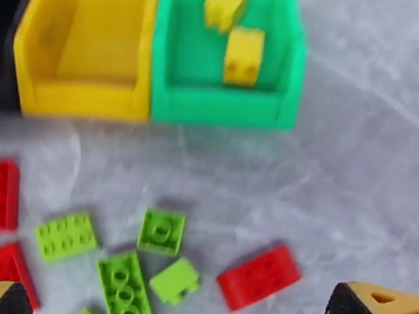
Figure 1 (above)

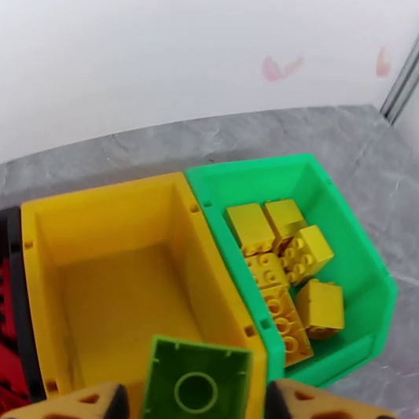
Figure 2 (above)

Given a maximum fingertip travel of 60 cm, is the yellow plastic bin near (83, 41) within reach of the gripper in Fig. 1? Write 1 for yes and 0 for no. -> 1
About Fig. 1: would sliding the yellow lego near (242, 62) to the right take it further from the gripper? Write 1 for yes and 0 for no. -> 1
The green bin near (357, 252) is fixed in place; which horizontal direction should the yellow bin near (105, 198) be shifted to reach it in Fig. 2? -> right
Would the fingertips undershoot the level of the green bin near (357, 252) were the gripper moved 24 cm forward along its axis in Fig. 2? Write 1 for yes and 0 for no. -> 0
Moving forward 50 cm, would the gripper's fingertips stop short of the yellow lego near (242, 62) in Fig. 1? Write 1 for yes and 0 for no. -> 0
